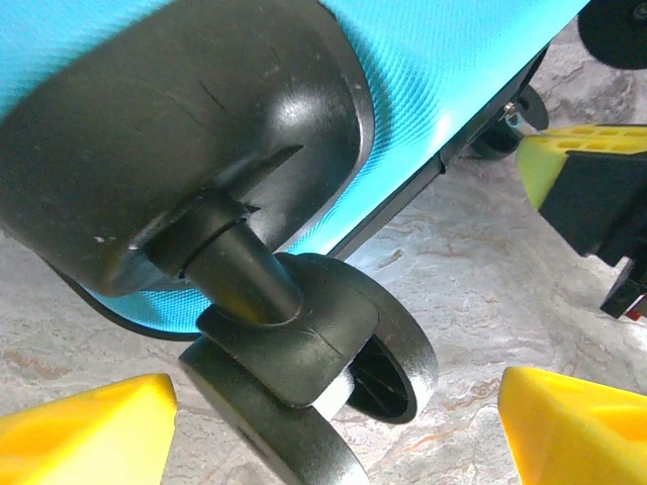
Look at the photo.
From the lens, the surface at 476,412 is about 29.2 cm away.
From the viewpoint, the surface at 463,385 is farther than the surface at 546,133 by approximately 7.4 cm.
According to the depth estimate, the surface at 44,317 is 23.2 cm from the camera.
